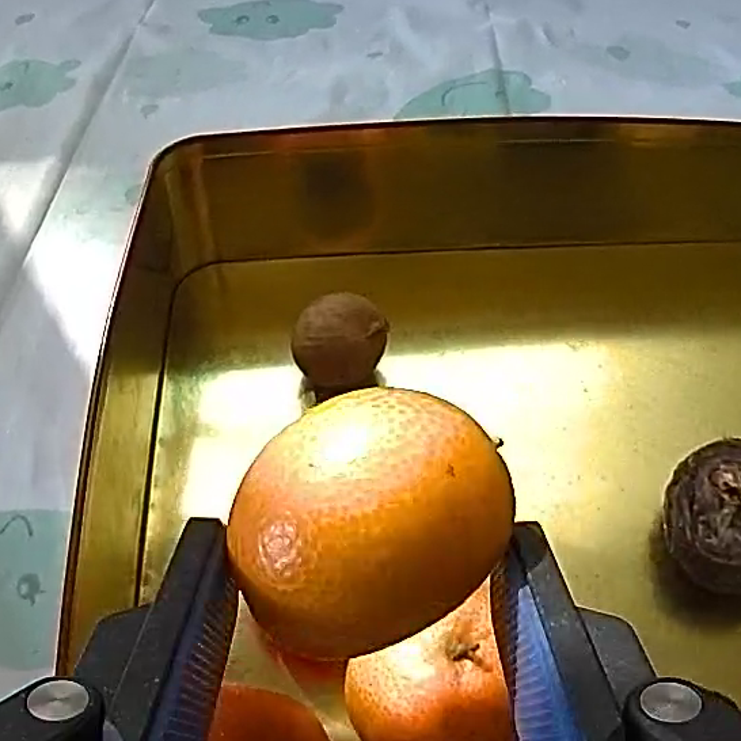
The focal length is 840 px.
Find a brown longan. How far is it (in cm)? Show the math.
Location: (339, 339)
Edges: (294, 357), (389, 334)
Size in pixels = sqrt((389 - 294)**2 + (357 - 334)**2) = 98 px
Actual size ~ 2.5 cm
Distance from the camera = focal length * actual size / size in pixels = 840 * 2.5 / 98 = 21.4 cm
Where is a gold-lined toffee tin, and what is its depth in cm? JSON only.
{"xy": [534, 187], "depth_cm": 24.7}
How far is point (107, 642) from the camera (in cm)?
8.9
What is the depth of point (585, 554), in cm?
19.4
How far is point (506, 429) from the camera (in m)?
0.220
